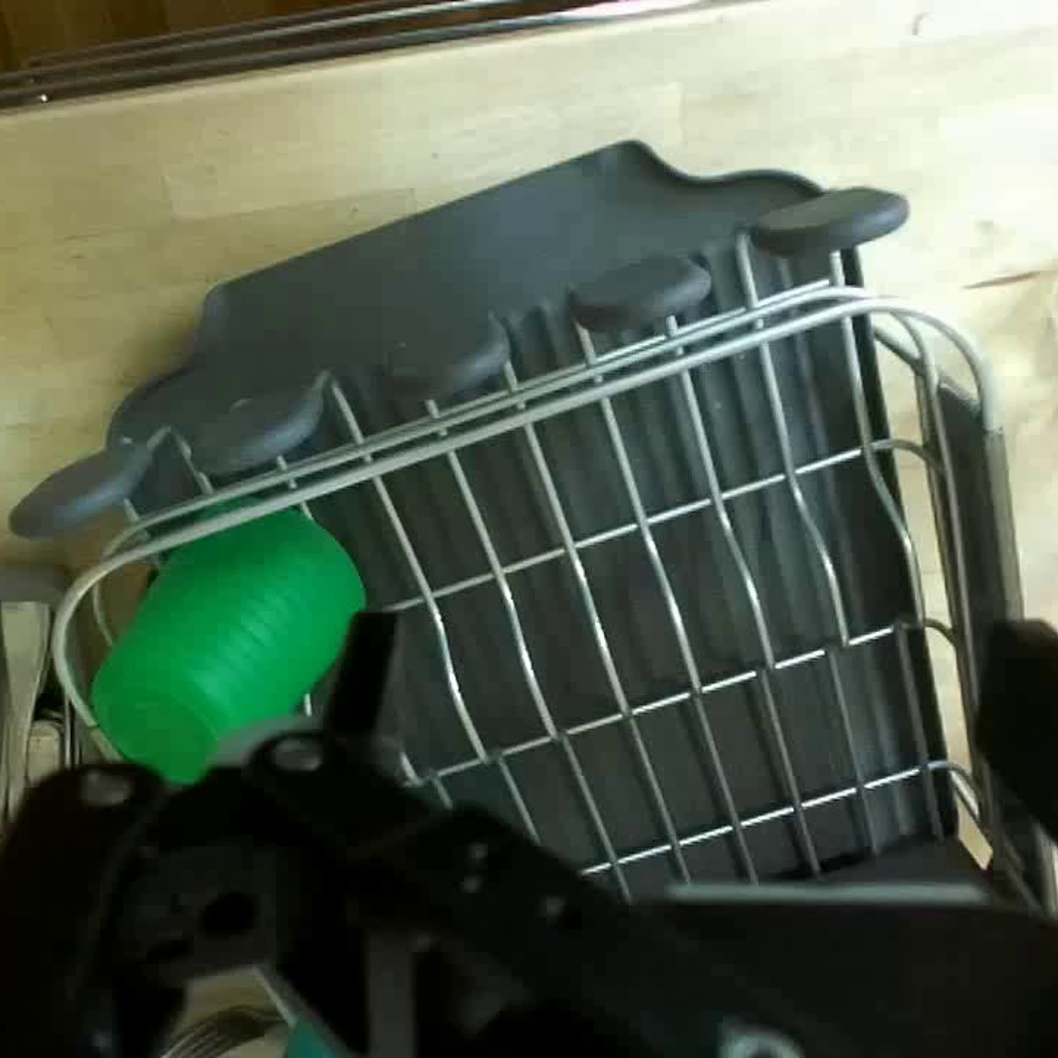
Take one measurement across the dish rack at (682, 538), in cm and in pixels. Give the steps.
Physical span ≈ 31.8 cm
Edge pixels: (21, 507), (1010, 528)
Span in pixels = √((1010 − 21)² + (528 − 507)²) = 989 px
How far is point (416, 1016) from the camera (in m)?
0.099
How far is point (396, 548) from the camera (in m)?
0.430
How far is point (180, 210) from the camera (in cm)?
40.9
